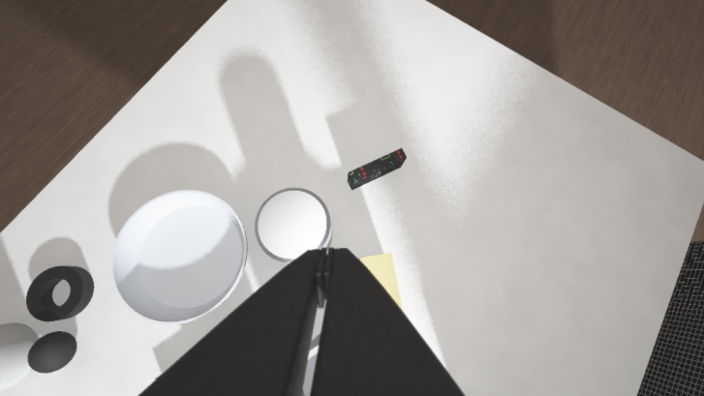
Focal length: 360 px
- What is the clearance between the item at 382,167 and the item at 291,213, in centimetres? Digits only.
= 5
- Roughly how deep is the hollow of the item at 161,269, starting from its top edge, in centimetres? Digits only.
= 3
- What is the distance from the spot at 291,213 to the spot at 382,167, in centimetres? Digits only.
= 13
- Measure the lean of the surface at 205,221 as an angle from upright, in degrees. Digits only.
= 90
